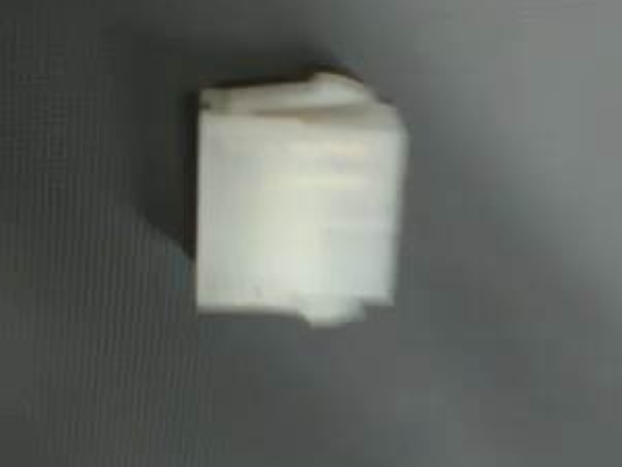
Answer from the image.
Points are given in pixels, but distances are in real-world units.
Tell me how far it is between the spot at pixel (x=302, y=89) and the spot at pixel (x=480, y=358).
4.9cm

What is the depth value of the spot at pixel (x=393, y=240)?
15.3cm

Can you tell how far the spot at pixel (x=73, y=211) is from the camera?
15.9cm

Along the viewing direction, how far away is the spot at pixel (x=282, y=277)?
15.3cm

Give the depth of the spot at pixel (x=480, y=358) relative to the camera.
17.3cm

